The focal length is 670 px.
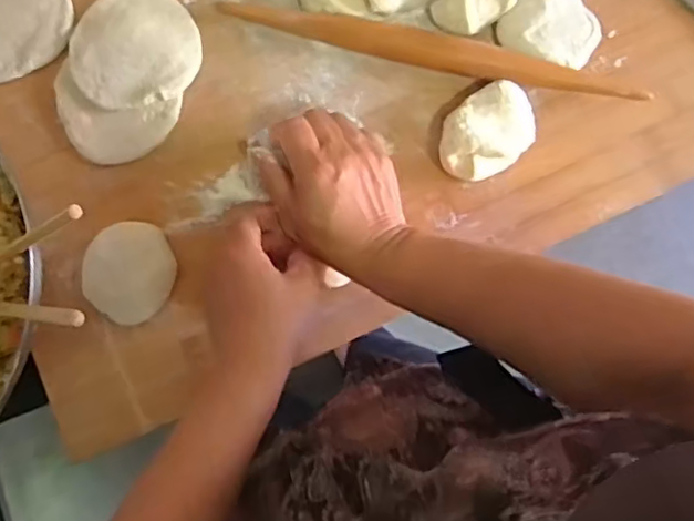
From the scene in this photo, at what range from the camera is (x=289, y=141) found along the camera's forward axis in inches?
17.19

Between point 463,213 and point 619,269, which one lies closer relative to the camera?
point 463,213

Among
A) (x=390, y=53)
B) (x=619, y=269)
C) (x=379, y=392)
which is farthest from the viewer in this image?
(x=619, y=269)

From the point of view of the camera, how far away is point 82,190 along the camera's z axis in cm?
46.7

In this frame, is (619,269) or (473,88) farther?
(619,269)

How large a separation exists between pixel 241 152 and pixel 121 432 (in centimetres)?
21.3

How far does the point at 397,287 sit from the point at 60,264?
237 millimetres

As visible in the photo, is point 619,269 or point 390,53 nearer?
point 390,53

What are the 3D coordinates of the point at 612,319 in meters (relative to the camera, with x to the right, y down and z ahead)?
(0.129, 0.025, 0.373)

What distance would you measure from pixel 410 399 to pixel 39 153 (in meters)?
0.304

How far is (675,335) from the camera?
353 mm

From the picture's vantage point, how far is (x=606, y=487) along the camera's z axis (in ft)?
0.861

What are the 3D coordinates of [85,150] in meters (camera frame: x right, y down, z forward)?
(-0.193, -0.081, 0.462)

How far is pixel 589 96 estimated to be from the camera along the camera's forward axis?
510 mm

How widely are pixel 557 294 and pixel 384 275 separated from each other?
0.099 meters

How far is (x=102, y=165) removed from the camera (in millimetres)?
468

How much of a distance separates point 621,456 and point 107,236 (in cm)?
32.4

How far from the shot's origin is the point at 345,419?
16.27 inches

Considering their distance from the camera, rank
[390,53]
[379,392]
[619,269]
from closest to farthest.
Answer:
1. [379,392]
2. [390,53]
3. [619,269]

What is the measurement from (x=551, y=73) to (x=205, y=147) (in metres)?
0.260

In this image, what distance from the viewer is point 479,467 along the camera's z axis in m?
0.286

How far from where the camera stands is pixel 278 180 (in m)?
0.454

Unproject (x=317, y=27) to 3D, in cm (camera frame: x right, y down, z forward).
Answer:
(-2.3, -17.4, 47.8)
